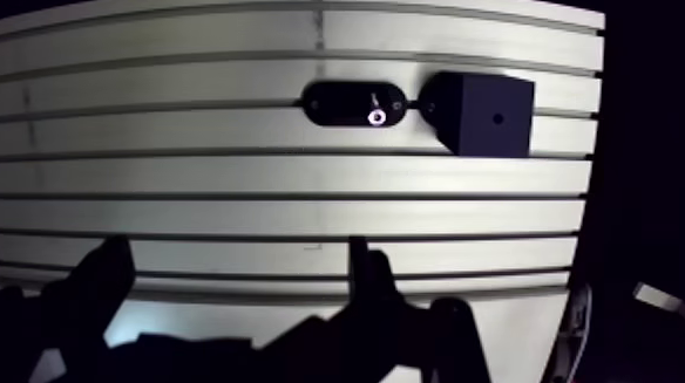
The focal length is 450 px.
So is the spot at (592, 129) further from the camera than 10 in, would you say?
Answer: yes
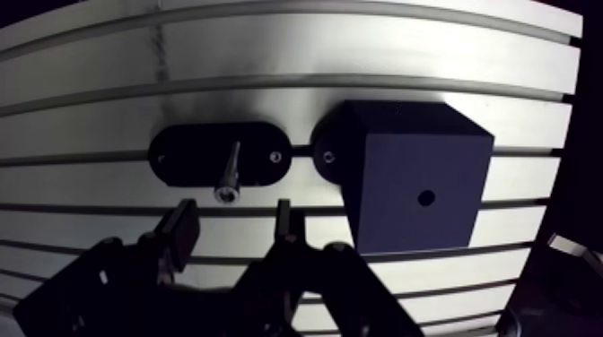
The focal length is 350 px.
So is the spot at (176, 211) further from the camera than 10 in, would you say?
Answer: no
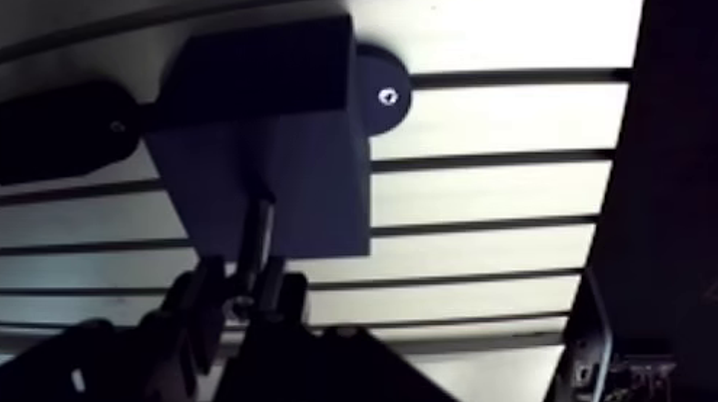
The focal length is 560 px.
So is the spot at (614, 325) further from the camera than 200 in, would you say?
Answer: no
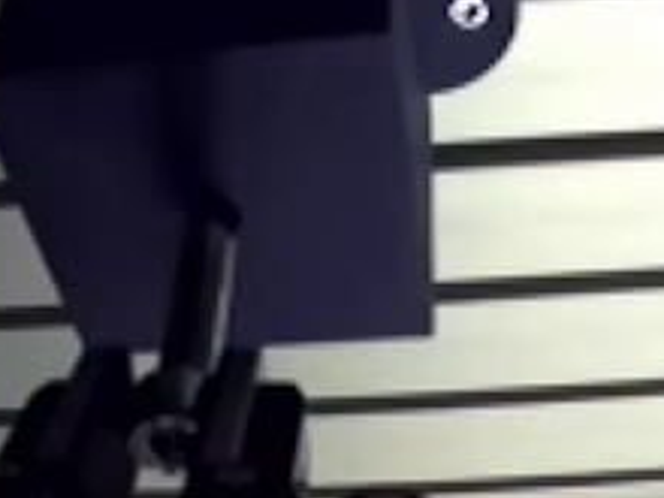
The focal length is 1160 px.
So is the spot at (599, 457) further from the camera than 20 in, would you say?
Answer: no
